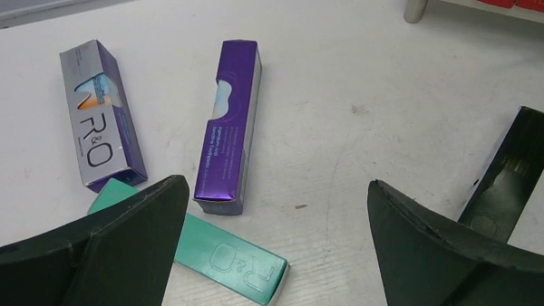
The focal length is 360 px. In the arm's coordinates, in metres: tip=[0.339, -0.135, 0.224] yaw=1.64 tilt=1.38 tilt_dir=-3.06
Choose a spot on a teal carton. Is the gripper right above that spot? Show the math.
Teal carton: at (218, 255)
Where the gripper would land: (298, 271)
Offset right in the picture ≈ -0.065 m
Offset up in the picture ≈ 0.004 m
Picture right, in the arm's axes = (cos(yaw), sin(yaw)) = (cos(1.64), sin(1.64)) = (-0.069, 0.998)
Picture up, in the arm's axes = (-sin(yaw), cos(yaw)) = (-0.998, -0.069)
Move = offset right · picture right + offset up · picture up = -0.065 · (-0.069, 0.998) + 0.004 · (-0.998, -0.069) = (0.000, -0.065) m
Target = tip + move = (0.339, -0.135) + (0.000, -0.065) = (0.339, -0.200) m
Length of the move = √(0.000² + (-0.065)²) = 0.065 m
Lined up (within 0.02 m)? 0.065 ≥ 0.02, so no
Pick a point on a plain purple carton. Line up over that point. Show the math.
Plain purple carton: at (229, 132)
Where the gripper would land: (298, 271)
Offset right in the picture ≈ -0.065 m
Offset up in the picture ≈ 0.121 m
Picture right, in the arm's axes = (cos(yaw), sin(yaw)) = (cos(1.64), sin(1.64)) = (-0.069, 0.998)
Picture up, in the arm's axes = (-sin(yaw), cos(yaw)) = (-0.998, -0.069)
Move = offset right · picture right + offset up · picture up = -0.065 · (-0.069, 0.998) + 0.121 · (-0.998, -0.069) = (-0.116, -0.073) m
Target = tip + move = (0.339, -0.135) + (-0.116, -0.073) = (0.223, -0.208) m
Length of the move = √((-0.116)² + (-0.073)²) = 0.137 m
Lined up before the move (within 0.02 m)? 0.137 ≥ 0.02, so no
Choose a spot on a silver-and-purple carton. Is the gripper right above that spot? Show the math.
Silver-and-purple carton: at (101, 117)
Where the gripper would land: (298, 271)
Offset right in the picture ≈ -0.207 m
Offset up in the picture ≈ 0.148 m
Picture right, in the arm's axes = (cos(yaw), sin(yaw)) = (cos(1.64), sin(1.64)) = (-0.069, 0.998)
Picture up, in the arm's axes = (-sin(yaw), cos(yaw)) = (-0.998, -0.069)
Move = offset right · picture right + offset up · picture up = -0.207 · (-0.069, 0.998) + 0.148 · (-0.998, -0.069) = (-0.133, -0.217) m
Target = tip + move = (0.339, -0.135) + (-0.133, -0.217) = (0.206, -0.352) m
Length of the move = √((-0.133)² + (-0.217)²) = 0.255 m
Lined up (within 0.02 m)? 0.255 ≥ 0.02, so no
